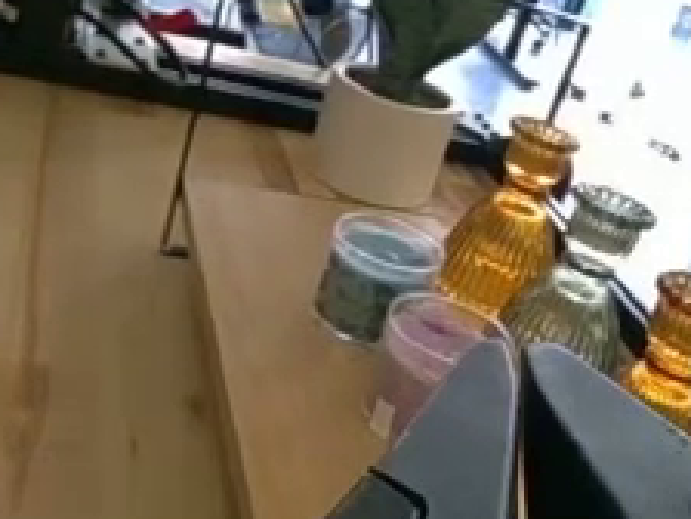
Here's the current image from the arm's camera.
Query: the depth at point x=559, y=498 (inches)?
Result: I'd estimate 3.4in.
Query: Point x=1, y=412 and point x=510, y=13: which one is nearer to the camera?
Result: Should be point x=1, y=412.
Query: Which has more distance from the camera: point x=94, y=307 or point x=279, y=183?
Result: Point x=279, y=183 lies farther out.
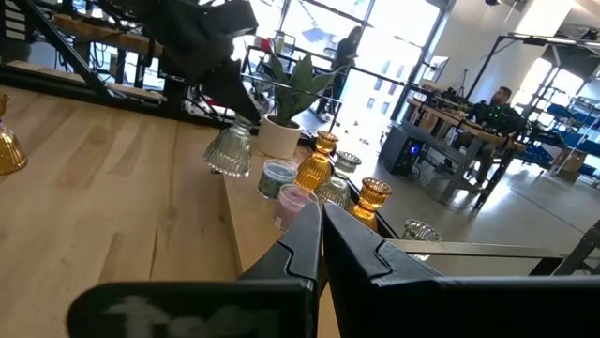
Query: the depth at point x=451, y=141 (inches)?
Result: I'd estimate 130.8in.
Query: Point x=200, y=253 and point x=359, y=244: which one is nearer to the camera?
Result: Should be point x=359, y=244.
Query: Which has more distance from the camera: point x=539, y=109 or point x=519, y=168?
Result: Point x=519, y=168 lies farther out.
